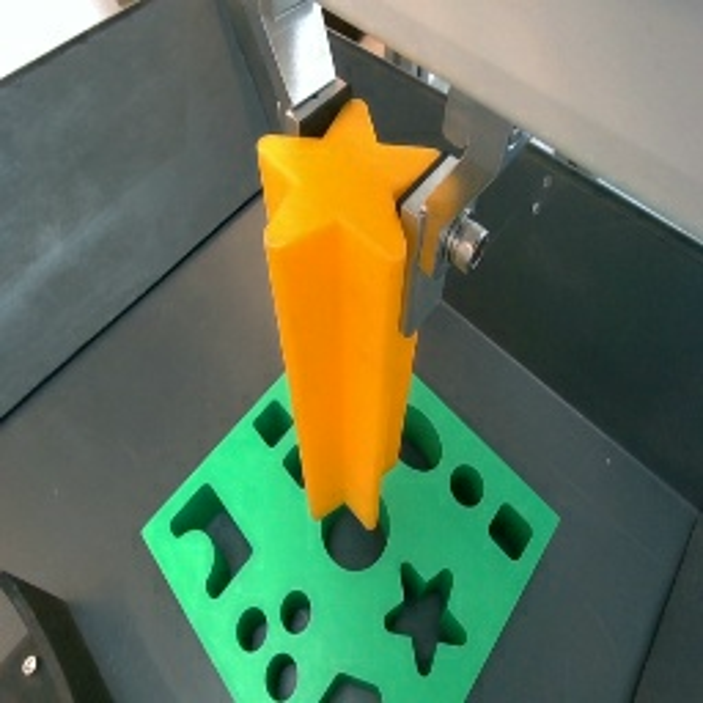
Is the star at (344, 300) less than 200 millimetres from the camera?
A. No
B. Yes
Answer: B.
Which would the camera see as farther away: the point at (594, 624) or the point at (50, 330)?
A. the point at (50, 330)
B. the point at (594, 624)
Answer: A.
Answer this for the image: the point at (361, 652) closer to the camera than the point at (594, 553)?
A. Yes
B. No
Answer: A.
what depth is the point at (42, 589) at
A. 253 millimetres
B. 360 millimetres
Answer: B.
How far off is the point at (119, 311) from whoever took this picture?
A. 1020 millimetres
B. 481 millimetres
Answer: B.
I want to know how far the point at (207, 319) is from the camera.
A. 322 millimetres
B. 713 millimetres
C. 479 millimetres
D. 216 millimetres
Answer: C.
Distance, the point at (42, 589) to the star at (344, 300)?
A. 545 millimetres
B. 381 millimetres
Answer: B.
